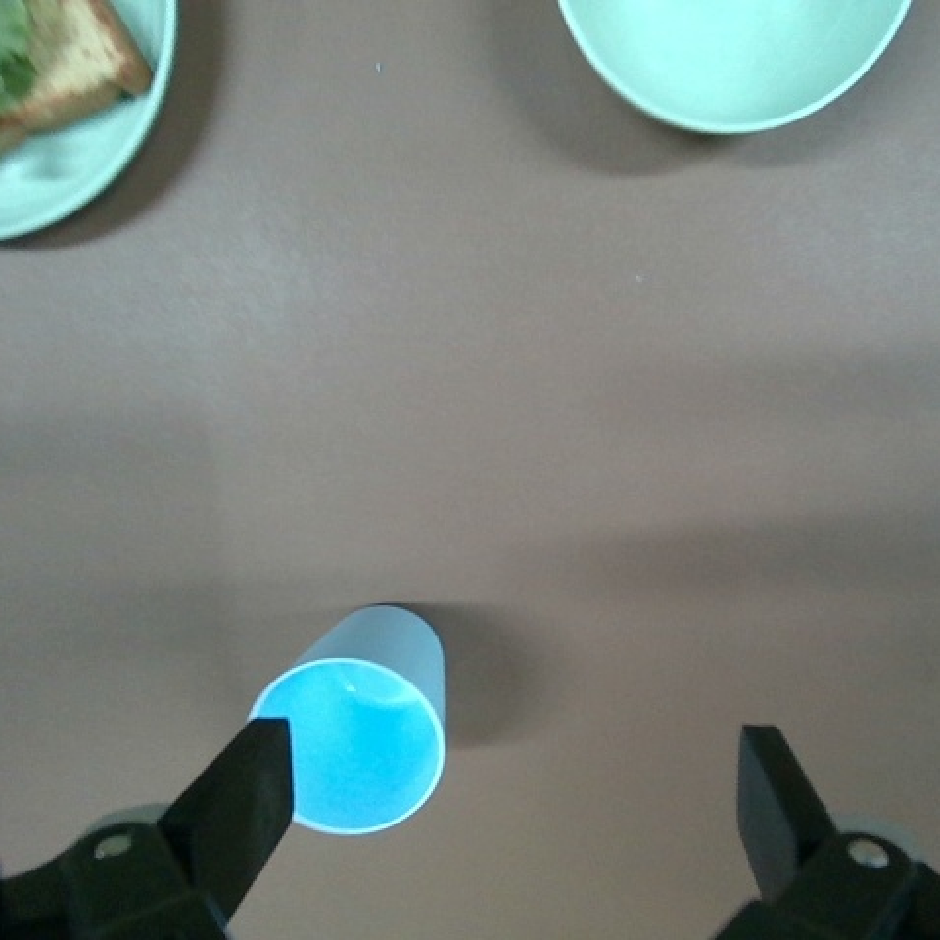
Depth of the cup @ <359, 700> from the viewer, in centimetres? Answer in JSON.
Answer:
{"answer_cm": 37.5}
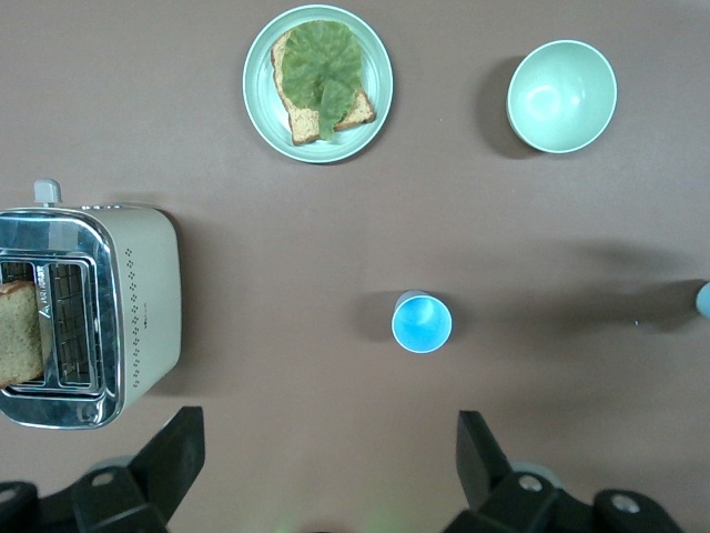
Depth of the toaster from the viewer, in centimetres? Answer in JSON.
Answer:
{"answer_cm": 45.3}
